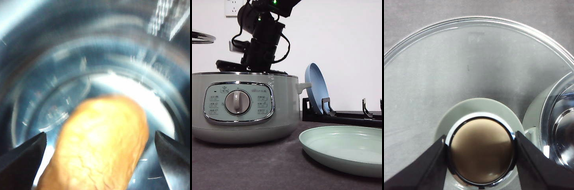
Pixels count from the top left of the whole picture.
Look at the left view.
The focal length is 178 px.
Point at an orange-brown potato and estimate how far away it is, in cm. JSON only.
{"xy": [101, 146], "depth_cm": 8.7}
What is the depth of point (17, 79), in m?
0.14
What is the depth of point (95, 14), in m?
0.12
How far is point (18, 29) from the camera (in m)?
0.11
